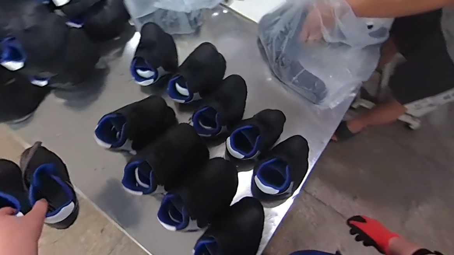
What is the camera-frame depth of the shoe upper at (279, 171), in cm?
65.9
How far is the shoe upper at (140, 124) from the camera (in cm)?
64.2
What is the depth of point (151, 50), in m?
0.74
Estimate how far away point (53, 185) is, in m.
0.45
